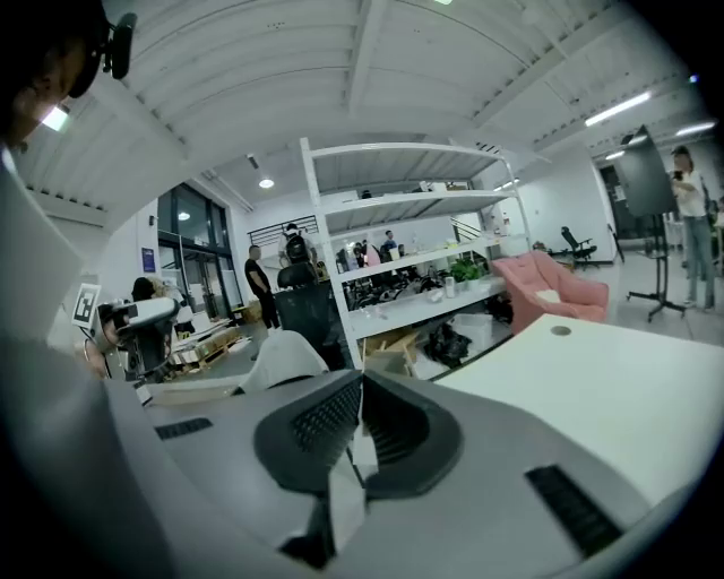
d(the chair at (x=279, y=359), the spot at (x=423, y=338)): 4.2 feet
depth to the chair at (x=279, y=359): 2.8 feet
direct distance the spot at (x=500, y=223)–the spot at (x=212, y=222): 23.1 feet
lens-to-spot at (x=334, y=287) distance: 3.2 feet
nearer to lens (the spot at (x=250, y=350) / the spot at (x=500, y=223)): The spot at (x=500, y=223)
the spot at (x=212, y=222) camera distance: 14.1 feet
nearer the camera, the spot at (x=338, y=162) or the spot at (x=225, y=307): The spot at (x=338, y=162)
